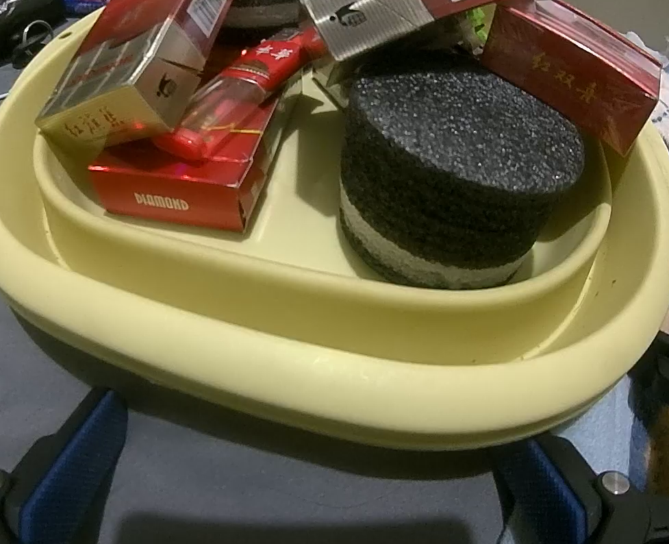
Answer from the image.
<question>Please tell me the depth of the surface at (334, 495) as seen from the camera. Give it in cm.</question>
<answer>9.3 centimeters</answer>
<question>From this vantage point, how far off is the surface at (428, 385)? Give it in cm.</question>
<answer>6.6 centimeters</answer>
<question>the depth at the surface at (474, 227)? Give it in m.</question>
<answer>0.094 meters</answer>
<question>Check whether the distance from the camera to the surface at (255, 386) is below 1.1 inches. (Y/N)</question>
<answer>N</answer>
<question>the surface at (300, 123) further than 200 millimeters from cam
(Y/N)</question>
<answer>N</answer>
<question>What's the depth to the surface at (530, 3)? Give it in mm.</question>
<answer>97 millimeters</answer>
